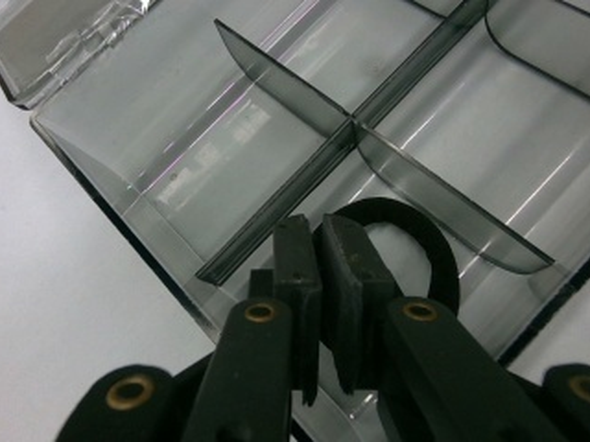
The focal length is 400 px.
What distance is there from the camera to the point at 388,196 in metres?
0.124

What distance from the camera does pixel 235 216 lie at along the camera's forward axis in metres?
0.132

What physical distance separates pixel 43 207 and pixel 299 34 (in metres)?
0.119

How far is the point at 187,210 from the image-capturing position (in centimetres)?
13.5

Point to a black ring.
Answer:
(408, 242)

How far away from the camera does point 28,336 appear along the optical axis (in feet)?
0.446

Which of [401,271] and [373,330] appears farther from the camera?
[401,271]

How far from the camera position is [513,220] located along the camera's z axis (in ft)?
0.384

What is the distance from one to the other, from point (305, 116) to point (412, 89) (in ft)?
0.118

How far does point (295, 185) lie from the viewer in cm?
12.2

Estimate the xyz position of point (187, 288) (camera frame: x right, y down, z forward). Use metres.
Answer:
(-0.024, 0.015, 0.088)

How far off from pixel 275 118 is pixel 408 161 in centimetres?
5.6

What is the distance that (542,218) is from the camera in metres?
0.116

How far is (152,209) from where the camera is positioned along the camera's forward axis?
139 millimetres

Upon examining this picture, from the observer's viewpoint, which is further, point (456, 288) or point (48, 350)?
point (48, 350)

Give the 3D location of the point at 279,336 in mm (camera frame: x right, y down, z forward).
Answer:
(-2, 18, 61)

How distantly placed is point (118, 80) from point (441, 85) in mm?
118
